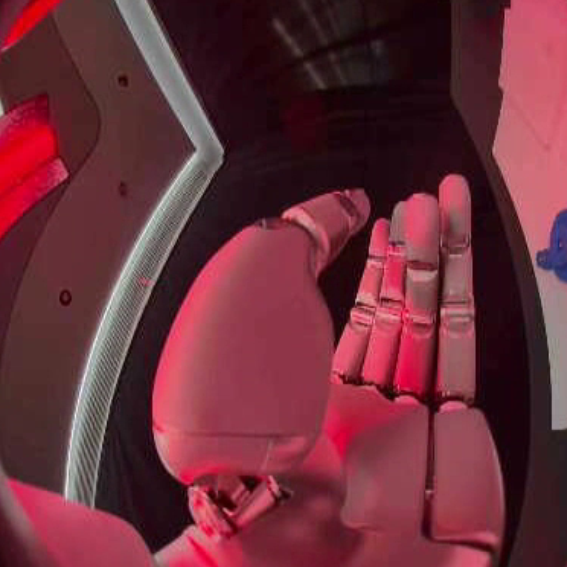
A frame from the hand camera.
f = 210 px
The z-distance from the camera to point (x=133, y=296) is 1.30 metres.
The real-world distance between point (x=153, y=259) and point (x=172, y=83) is approximately 1.17 metres.
In this image, the depth of point (x=177, y=233) is roughly 1.44 metres.
The z-distance from the camera to point (x=176, y=197) is 1.43 metres.
The real-world distance between point (x=176, y=197) and point (x=145, y=273) is approximately 0.50 metres.
Along the camera's viewing axis, point (x=153, y=259) is 1.37 metres out.
Measured from the camera, point (x=145, y=273) is 1.34 metres away.
